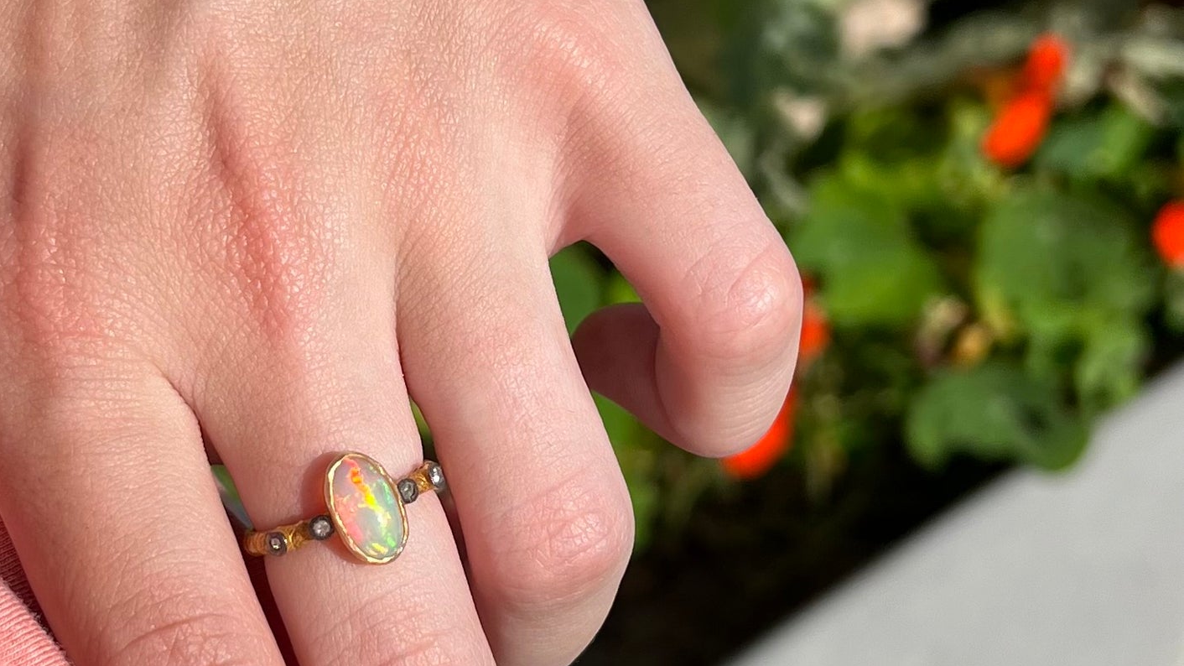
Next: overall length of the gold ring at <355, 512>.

19 millimetres

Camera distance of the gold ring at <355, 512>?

207 millimetres

